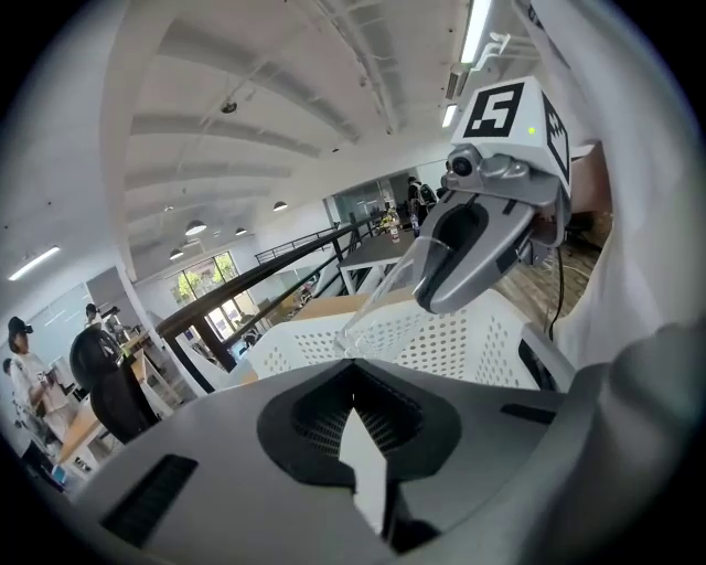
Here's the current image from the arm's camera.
### Find the difference in distance from the camera, the spot at pixel <441, 145> versus the spot at pixel <490, 230>. Tell me briefly.
That's about 153.4 inches.

### Estimate how far from the lens the spot at pixel <271, 138> is. Tell me briefly.
I'd say 127.2 inches.

### What distance separates the spot at pixel <228, 196> from the camera? Tell me briefly.
Maybe 179.3 inches.

